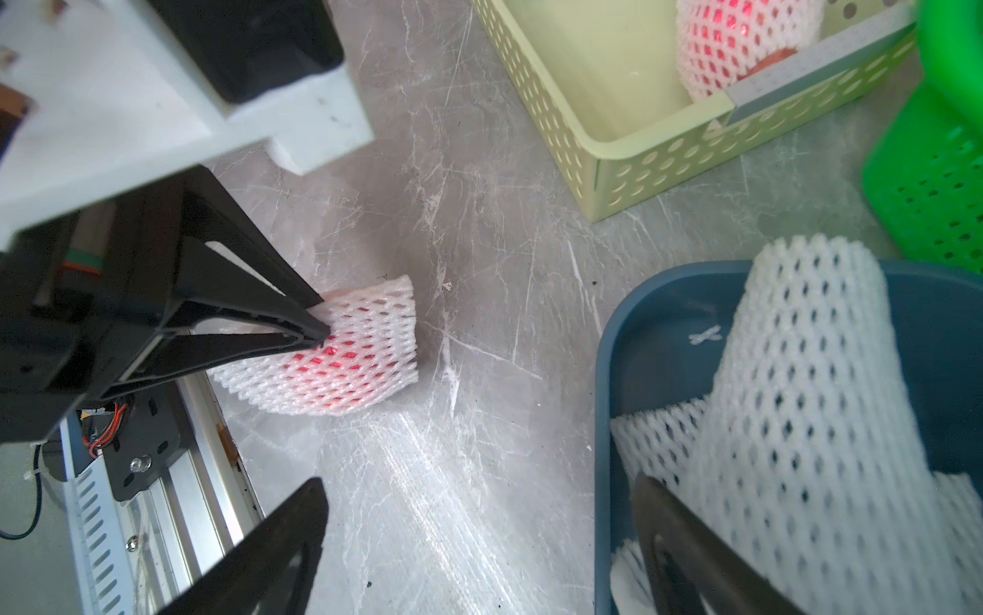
the blue tray at (653, 372) range from camera - 205 mm
lateral correction for the blue tray at (653, 372) - right: 101 mm
